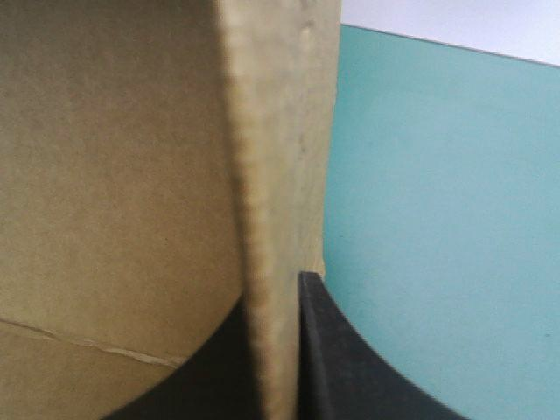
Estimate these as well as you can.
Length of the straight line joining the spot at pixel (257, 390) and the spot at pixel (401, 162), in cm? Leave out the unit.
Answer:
30.4
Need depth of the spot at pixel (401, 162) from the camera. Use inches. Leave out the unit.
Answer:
13.7
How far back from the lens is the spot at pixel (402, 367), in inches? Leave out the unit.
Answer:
11.5
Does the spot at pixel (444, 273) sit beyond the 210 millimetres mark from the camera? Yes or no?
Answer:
Yes
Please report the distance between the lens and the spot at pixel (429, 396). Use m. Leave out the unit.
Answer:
0.066
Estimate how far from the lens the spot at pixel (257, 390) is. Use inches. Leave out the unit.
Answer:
2.6
